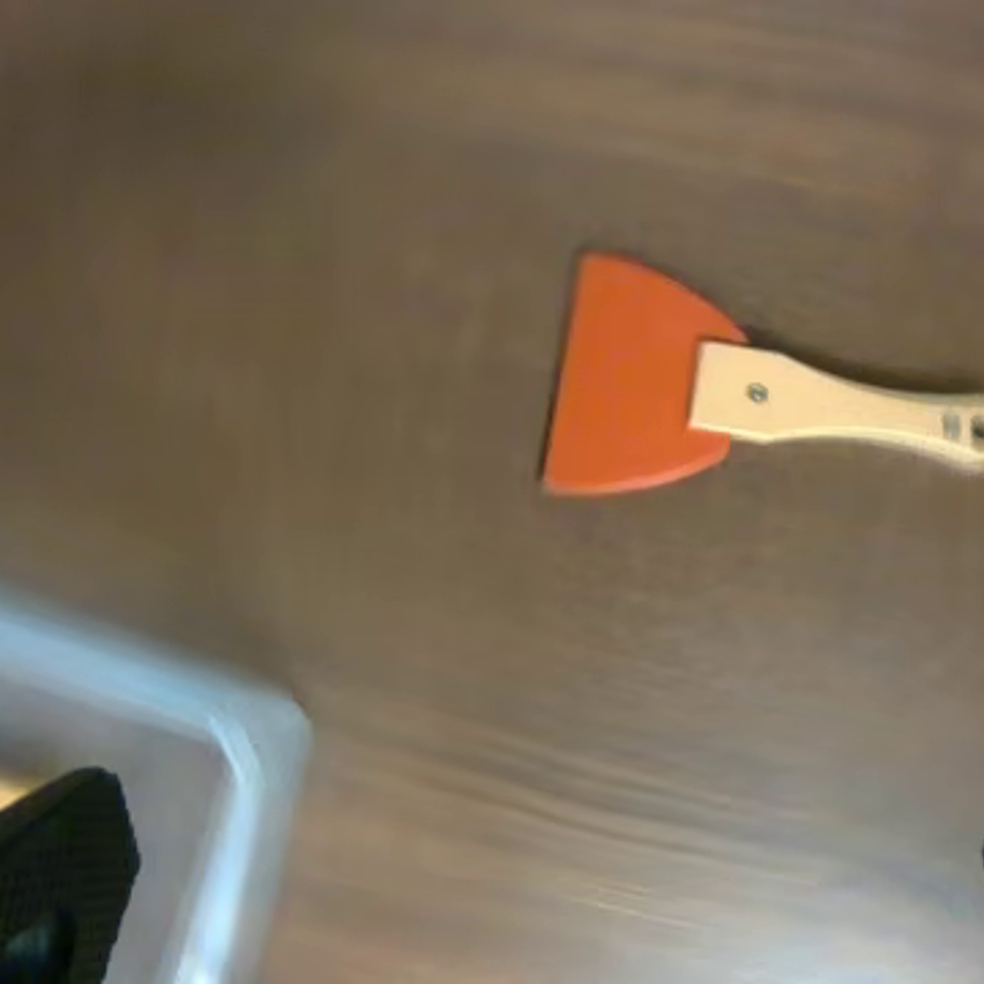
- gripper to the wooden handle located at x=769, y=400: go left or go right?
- Right!
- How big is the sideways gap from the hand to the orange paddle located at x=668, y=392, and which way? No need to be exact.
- Around 5 cm to the right.
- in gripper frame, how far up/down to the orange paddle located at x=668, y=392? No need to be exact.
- The up/down offset of the orange paddle located at x=668, y=392 from the tool axis, in the gripper's frame, is 4 cm down.
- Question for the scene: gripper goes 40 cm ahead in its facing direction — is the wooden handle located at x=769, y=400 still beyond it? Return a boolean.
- False
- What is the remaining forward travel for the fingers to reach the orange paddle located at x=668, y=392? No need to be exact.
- About 27 cm, forward only.
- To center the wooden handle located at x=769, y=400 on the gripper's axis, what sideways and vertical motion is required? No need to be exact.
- Shift 9 cm to the right and 4 cm down.
